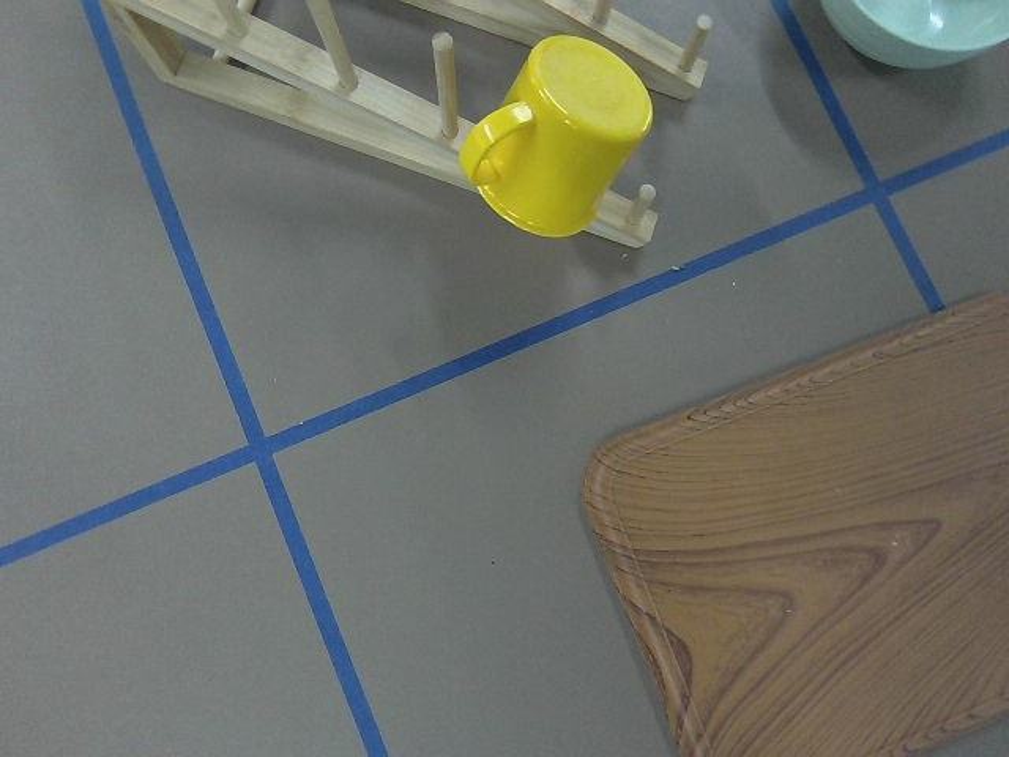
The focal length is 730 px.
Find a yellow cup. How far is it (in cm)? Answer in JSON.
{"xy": [547, 153], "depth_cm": 33.6}
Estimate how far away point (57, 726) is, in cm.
38.4
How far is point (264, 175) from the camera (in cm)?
43.1
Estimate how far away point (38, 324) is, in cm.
41.3
